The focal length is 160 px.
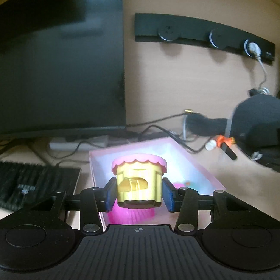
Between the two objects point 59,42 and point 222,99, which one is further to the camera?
point 222,99

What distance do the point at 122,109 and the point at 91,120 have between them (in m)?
0.072

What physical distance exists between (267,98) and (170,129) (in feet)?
1.266

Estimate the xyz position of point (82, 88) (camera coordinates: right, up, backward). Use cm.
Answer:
(-11.9, 10.8, -30.9)

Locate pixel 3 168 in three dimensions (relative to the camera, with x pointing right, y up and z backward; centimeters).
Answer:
(-33.8, -7.0, -28.7)

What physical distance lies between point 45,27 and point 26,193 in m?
0.354

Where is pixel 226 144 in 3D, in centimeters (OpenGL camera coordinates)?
(26.5, -1.5, -44.3)

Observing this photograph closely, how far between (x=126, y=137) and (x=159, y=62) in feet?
0.793

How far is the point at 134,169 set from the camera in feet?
0.421

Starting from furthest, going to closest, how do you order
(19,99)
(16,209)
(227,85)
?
1. (227,85)
2. (19,99)
3. (16,209)

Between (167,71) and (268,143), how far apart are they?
1.244 ft

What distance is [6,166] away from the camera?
0.293 metres

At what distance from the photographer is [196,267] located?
0.038m

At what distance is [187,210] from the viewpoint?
0.077 m

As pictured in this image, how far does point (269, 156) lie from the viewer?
0.108 metres

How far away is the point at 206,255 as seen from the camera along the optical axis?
0.142ft

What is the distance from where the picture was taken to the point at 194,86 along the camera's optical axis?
0.447m

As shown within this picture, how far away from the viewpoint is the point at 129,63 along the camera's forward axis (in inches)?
16.23

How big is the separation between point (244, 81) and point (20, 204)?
2.274 ft

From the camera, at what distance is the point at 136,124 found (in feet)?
1.613

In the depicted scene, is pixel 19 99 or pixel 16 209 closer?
pixel 16 209

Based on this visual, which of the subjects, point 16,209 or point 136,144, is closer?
point 16,209

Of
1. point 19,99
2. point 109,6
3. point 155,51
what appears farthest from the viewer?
point 155,51
